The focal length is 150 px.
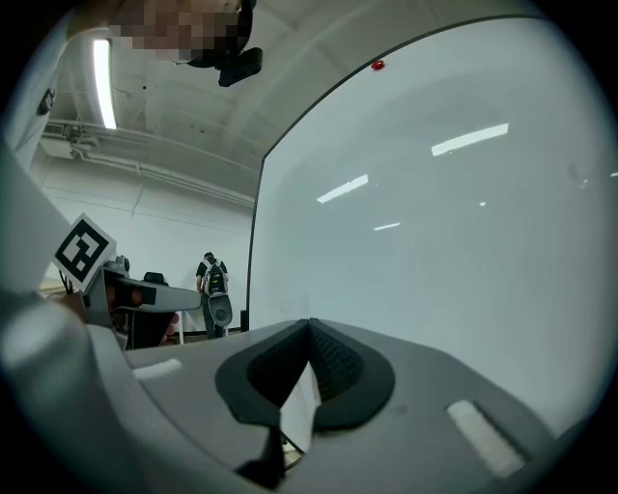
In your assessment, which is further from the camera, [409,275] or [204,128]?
[204,128]

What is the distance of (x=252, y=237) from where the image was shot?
0.450 metres

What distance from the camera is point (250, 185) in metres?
2.993

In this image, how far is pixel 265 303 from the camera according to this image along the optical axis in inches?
13.04

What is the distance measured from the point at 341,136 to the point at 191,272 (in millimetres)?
3030

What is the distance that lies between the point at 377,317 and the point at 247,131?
10.726ft

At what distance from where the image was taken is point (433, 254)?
0.112 m

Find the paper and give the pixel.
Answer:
[302,410]

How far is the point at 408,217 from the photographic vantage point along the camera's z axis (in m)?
0.133

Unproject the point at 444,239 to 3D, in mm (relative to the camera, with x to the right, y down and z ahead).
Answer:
(124, -5, 105)

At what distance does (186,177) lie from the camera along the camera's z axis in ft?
6.606

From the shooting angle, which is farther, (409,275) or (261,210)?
(261,210)

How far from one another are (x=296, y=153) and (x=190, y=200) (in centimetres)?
313.4

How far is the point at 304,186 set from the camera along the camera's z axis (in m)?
0.279

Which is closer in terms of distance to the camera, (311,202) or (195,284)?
(311,202)

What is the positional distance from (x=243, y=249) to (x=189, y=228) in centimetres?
116.9

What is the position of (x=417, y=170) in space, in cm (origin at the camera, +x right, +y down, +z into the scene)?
(11.8, -8.2, 12.8)

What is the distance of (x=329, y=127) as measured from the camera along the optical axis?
248 millimetres
